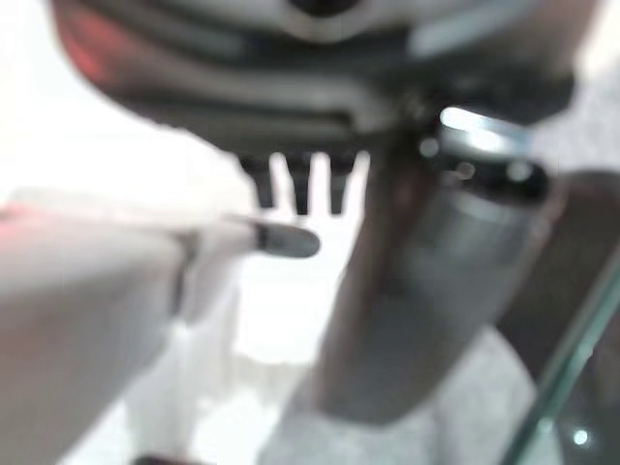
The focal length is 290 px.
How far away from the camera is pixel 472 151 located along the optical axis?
0.053m

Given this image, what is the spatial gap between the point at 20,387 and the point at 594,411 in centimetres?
23.2

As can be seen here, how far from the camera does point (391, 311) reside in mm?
65

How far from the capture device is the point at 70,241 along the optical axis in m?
0.100

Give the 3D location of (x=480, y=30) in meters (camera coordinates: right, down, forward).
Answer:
(0.022, -0.030, 0.040)

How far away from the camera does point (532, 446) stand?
147 millimetres

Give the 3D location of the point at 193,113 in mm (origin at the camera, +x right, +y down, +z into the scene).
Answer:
(-24, -24, 55)

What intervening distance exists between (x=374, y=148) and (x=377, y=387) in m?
0.064

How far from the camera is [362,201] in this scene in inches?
2.74

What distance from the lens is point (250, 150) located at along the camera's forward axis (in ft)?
0.232

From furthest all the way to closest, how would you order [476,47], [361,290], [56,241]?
1. [56,241]
2. [361,290]
3. [476,47]

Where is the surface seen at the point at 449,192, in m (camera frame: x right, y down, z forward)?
(0.022, -0.009, 0.051)

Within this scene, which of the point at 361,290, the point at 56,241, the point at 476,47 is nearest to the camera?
the point at 476,47

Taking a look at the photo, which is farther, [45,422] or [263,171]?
[263,171]

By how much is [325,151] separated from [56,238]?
0.314ft

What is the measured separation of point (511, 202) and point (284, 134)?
4.5 centimetres

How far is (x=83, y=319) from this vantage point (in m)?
0.091

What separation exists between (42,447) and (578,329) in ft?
0.760

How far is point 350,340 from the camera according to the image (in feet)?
0.252

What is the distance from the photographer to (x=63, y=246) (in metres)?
0.096

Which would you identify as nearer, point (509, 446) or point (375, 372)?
point (375, 372)

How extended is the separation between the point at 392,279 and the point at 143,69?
56 mm

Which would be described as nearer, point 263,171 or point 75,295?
point 75,295
